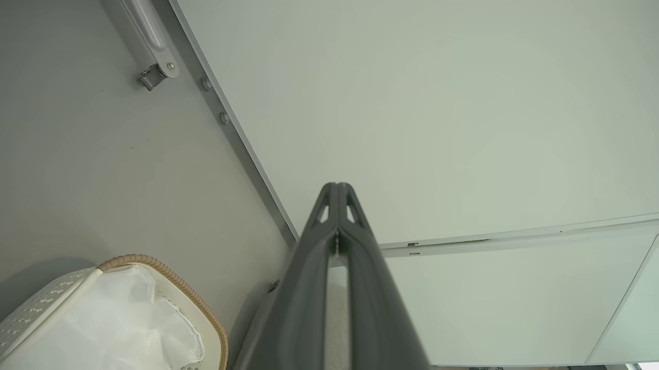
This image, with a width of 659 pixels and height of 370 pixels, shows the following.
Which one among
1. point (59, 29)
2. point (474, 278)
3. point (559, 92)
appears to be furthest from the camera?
point (474, 278)

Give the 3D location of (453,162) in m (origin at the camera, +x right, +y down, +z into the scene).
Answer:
(0.323, -0.086, 0.664)

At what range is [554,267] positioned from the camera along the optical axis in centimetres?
75.3

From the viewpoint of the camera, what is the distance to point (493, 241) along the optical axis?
30.15 inches

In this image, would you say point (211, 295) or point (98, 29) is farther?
point (211, 295)

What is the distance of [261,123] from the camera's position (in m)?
0.700

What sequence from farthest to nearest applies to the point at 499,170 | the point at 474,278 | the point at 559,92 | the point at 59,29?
the point at 474,278, the point at 499,170, the point at 559,92, the point at 59,29

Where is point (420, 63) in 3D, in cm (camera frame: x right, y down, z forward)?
(19.5, -28.6, 54.3)

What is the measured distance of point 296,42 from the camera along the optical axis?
1.858 ft

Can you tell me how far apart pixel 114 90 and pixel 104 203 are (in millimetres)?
193

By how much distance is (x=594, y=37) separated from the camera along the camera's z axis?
0.443m

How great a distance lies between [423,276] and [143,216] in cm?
84.7

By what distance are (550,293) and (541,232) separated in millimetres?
282

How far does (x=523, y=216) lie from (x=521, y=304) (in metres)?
0.396

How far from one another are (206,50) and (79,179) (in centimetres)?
42.5

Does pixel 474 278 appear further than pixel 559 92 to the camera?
Yes

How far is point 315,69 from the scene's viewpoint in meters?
0.594

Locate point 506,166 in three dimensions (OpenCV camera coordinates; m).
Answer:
(0.448, -0.073, 0.633)

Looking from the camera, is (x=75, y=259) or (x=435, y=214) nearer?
(x=75, y=259)

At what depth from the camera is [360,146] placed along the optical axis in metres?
0.690

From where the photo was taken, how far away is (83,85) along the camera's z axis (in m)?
0.367

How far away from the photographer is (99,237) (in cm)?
37.2

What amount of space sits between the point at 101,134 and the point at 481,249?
37.84 inches
